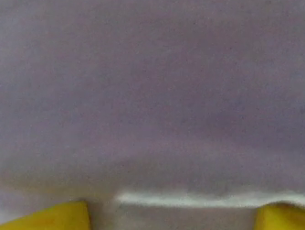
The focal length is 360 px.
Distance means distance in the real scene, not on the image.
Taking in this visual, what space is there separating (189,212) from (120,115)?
0.032 meters

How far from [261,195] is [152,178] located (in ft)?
0.089

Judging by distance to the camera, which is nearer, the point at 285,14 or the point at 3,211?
the point at 285,14

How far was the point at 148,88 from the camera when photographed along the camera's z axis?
3.11 inches

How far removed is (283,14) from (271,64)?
1.0 centimetres

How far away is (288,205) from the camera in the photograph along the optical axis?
0.085 metres

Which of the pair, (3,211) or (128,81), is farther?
(3,211)

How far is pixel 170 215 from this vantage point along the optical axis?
9.5 centimetres

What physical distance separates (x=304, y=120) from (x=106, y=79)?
45 mm

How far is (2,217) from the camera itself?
10.3cm

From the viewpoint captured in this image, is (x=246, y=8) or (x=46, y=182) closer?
(x=246, y=8)

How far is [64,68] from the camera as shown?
7.9 centimetres

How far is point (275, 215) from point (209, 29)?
4.4 cm

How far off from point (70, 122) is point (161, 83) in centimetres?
2.4

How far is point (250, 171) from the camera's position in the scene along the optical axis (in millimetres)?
86

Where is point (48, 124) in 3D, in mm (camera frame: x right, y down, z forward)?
(-24, 2, 86)

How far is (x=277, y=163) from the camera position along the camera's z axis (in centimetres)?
8.4

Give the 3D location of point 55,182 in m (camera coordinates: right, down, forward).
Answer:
(-0.025, 0.017, 0.094)

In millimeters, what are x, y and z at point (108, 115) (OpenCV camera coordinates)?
(-10, 0, 83)

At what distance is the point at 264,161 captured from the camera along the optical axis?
0.277ft

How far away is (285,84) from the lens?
0.245 ft
